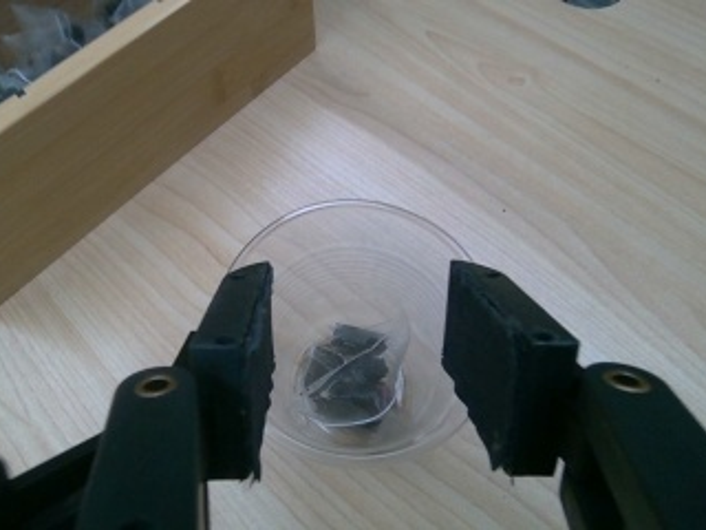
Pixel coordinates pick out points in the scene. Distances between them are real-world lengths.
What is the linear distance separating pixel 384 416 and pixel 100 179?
16.9 centimetres

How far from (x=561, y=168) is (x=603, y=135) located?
0.109 feet

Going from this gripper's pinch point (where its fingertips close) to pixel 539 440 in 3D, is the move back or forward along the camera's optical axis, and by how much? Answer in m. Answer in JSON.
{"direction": "back", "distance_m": 0.036}

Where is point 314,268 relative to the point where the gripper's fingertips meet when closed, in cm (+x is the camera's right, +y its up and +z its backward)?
(-1.9, 0.5, -11.5)

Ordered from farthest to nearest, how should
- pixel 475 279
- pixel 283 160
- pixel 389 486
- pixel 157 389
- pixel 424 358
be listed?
pixel 283 160, pixel 424 358, pixel 389 486, pixel 475 279, pixel 157 389

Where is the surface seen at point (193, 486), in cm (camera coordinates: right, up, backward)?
(-1.7, -2.4, -5.0)

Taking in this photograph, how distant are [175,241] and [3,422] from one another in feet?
0.35

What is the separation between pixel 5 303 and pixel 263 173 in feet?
0.46

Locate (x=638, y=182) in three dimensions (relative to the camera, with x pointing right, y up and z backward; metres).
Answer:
(0.143, 0.042, -0.251)

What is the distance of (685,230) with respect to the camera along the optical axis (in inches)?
9.43

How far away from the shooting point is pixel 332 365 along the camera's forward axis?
0.20 meters

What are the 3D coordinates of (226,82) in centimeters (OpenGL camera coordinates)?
(-6.6, 9.5, -24.5)

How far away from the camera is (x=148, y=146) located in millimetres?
230

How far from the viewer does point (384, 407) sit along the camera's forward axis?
0.20 m

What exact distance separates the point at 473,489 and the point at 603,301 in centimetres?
10.2

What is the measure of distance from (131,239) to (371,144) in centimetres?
13.4

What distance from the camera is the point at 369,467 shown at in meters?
0.19

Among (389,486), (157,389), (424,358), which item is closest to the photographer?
(157,389)

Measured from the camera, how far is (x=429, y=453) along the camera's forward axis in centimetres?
19.5

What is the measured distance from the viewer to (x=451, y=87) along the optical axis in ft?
0.90

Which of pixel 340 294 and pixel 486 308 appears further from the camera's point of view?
pixel 340 294

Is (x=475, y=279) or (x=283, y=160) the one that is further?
(x=283, y=160)

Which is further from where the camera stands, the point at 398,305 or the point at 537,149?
the point at 537,149

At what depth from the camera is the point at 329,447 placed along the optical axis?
19.4 centimetres

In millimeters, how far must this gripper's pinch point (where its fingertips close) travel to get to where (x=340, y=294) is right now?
109

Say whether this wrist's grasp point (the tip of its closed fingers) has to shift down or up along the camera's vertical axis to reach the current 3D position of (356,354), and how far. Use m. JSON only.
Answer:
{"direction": "down", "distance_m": 0.032}

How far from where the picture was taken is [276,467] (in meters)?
0.19
